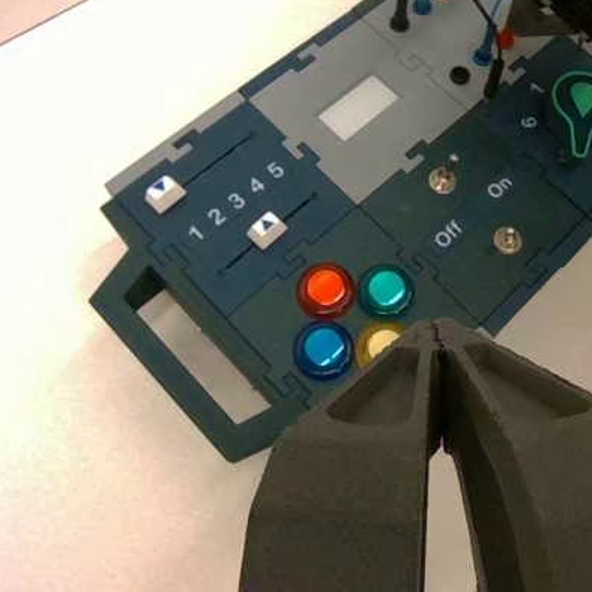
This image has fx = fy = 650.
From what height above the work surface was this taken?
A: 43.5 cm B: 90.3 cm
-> A
